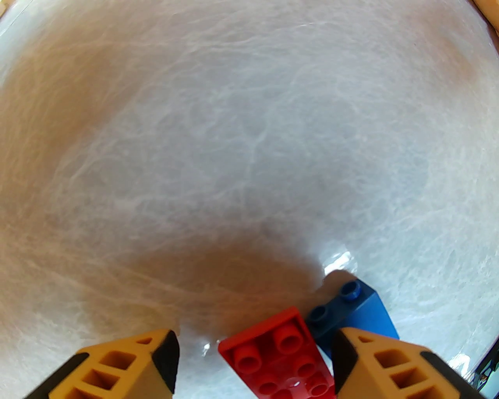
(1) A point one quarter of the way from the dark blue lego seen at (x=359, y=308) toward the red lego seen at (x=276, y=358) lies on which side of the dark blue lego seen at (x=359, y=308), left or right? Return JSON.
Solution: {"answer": "left"}
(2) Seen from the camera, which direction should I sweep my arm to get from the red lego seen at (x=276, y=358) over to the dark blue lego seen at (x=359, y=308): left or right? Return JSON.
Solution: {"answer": "right"}
